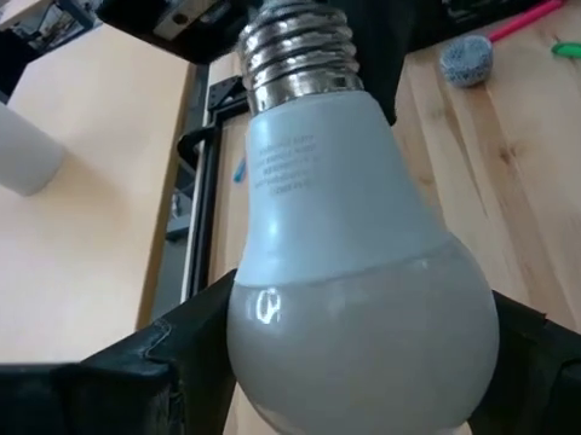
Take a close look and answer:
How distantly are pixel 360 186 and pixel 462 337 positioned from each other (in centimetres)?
3.5

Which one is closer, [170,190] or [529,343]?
[529,343]

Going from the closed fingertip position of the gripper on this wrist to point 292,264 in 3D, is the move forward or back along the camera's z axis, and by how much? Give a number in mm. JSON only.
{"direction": "back", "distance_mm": 32}

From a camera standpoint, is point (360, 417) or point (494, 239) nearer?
point (360, 417)

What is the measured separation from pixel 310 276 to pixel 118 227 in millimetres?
728

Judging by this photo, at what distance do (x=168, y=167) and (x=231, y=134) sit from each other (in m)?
0.162

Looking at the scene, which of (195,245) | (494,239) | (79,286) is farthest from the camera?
(79,286)

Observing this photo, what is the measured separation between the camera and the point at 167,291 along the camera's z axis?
0.623m

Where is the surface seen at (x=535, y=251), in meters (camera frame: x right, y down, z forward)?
(0.244, 0.034, 0.375)

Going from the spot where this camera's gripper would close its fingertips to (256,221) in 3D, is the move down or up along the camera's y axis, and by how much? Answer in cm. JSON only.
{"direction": "up", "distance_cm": 1.9}

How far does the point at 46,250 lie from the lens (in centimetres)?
79.5

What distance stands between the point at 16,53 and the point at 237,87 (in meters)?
2.833

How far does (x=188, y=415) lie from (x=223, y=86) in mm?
712

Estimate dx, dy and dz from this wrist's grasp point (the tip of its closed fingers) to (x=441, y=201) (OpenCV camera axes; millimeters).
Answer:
(159, -39, 336)

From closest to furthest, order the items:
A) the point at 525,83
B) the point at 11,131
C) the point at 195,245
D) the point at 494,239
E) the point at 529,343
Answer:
the point at 529,343, the point at 494,239, the point at 525,83, the point at 195,245, the point at 11,131

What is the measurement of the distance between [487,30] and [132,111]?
737mm

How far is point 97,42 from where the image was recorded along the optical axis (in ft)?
3.923

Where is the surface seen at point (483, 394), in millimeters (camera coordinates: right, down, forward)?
(37, 34, 73)

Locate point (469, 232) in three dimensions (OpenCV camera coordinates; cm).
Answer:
(19.3, 1.6, 41.4)

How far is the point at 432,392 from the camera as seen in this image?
0.225 ft

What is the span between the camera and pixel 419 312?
0.069 m

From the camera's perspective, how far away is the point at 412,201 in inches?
3.28

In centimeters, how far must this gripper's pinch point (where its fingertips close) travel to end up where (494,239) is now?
35.1

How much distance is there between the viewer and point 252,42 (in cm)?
10.0

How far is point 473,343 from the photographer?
7.0 cm

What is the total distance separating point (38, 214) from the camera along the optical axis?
0.874 meters

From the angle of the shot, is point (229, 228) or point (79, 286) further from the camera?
point (79, 286)
